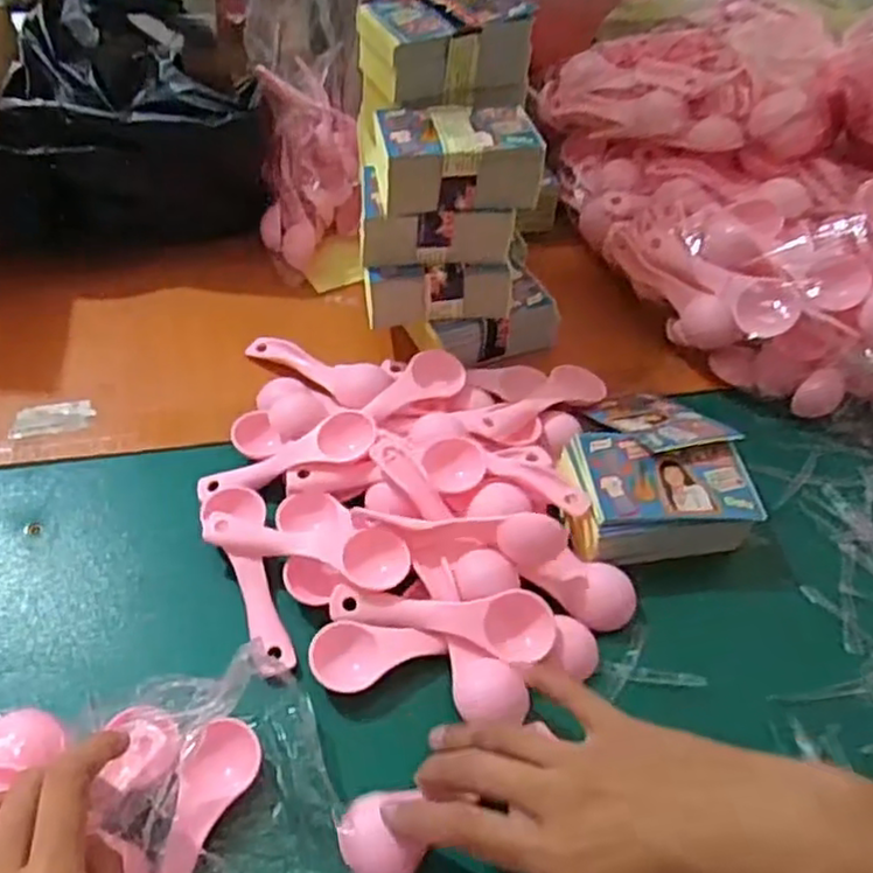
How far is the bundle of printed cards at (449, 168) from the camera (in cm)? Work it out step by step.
Edge pixels: (374, 164), (545, 155)
Real size across the view ≈ 10.4 cm
Size in pixels = √((545 − 374)² + (164 − 155)²) = 171 px
Focal length ≈ 770 px
Distance from the camera = focal length × real size ÷ size in pixels = 770 × 10.4 ÷ 171 = 46.8 cm
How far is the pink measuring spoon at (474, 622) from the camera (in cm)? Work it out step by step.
Edge pixels: (333, 618), (556, 624)
Real size across the view ≈ 11.5 cm
Size in pixels = √((556 − 333)² + (624 − 618)²) = 223 px
Distance from the camera = focal length × real size ÷ size in pixels = 770 × 11.5 ÷ 223 = 39.7 cm
